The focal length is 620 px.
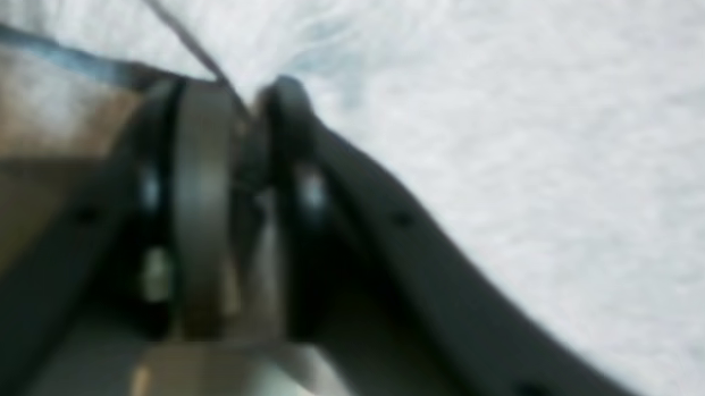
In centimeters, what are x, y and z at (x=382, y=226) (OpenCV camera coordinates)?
(0.3, 0.3, 7.9)

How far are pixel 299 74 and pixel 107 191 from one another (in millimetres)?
40

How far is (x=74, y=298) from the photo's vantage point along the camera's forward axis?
0.062 metres

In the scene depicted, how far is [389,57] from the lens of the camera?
0.108 meters

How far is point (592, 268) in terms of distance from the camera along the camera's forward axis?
0.413 ft

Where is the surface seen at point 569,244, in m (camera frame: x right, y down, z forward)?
(0.039, 0.008, 0.124)

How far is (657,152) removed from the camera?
0.123 m

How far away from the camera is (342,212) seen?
8.4cm

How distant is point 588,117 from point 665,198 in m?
0.022

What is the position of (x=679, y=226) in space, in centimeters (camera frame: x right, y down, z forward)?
(5.9, 0.5, 12.8)

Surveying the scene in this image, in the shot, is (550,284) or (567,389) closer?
(567,389)

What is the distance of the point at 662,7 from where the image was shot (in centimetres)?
11.8

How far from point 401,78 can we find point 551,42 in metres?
0.027

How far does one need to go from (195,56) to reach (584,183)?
73mm

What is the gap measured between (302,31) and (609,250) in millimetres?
71

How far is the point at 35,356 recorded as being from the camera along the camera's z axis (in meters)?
0.055

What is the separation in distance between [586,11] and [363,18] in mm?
40

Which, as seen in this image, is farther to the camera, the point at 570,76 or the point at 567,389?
the point at 570,76

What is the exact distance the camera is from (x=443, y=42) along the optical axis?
4.35 inches

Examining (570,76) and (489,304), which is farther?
(570,76)

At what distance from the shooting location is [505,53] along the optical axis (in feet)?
0.371
